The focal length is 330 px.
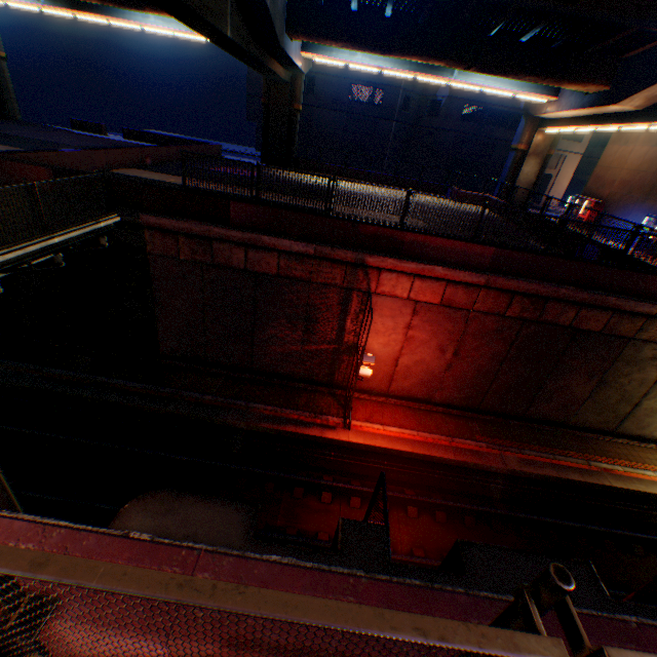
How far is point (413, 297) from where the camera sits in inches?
473

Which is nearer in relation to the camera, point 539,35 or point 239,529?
point 239,529

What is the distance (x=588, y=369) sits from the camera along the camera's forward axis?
1298 cm

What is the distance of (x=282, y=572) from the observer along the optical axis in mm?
2193

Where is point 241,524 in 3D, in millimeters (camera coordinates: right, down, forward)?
(-924, 2084, 3500)

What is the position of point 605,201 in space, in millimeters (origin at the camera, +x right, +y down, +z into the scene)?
(21107, -9673, 25062)

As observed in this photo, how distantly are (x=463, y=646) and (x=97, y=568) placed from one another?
1171mm

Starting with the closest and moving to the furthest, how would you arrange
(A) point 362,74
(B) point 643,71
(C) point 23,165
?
(C) point 23,165
(B) point 643,71
(A) point 362,74

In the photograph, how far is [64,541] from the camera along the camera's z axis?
2.15 metres

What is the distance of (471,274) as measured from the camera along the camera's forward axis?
11.2 metres

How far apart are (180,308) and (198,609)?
1250cm

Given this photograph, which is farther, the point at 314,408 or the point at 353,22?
the point at 353,22

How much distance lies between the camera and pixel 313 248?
11234 mm

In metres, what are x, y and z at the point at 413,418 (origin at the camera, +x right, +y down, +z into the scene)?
(3.55, 3.77, 13.79)

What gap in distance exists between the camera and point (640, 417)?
1395cm

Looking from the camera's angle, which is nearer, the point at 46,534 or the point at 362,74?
the point at 46,534

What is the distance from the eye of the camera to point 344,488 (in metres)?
11.7

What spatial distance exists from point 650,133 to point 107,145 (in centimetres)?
3868

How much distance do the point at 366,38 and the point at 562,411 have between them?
2081 cm

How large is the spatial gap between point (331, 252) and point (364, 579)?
1000cm

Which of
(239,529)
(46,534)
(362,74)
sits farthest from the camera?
(362,74)

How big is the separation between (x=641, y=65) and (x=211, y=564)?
82.9ft

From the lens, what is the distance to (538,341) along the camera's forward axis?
1254cm
